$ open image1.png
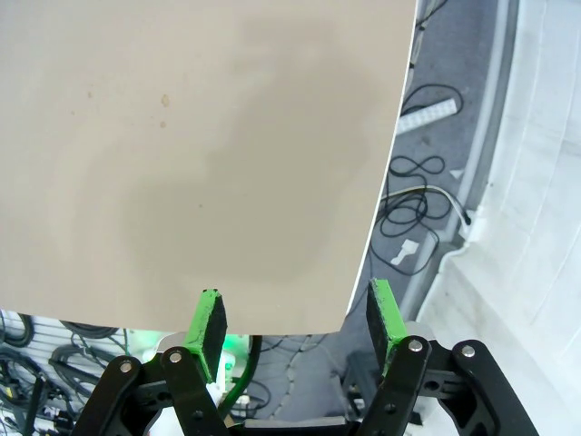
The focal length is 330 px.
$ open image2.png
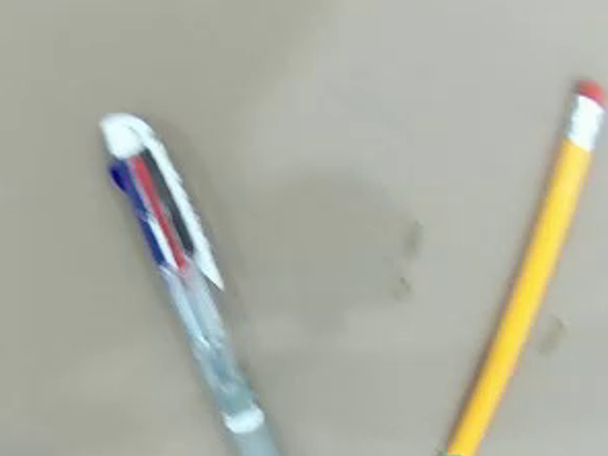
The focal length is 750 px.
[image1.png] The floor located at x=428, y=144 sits 1.340 metres from the camera.
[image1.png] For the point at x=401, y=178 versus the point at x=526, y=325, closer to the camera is the point at x=526, y=325.
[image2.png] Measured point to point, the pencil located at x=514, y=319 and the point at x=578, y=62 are 0.075 metres apart.
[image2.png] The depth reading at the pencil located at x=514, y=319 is 0.212 metres.
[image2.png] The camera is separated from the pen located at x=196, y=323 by 0.194 metres.
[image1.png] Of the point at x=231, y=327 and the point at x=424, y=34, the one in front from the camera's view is the point at x=231, y=327.
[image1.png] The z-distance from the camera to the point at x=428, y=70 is 1.168 metres.
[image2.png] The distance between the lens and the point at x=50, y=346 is 0.196 metres.
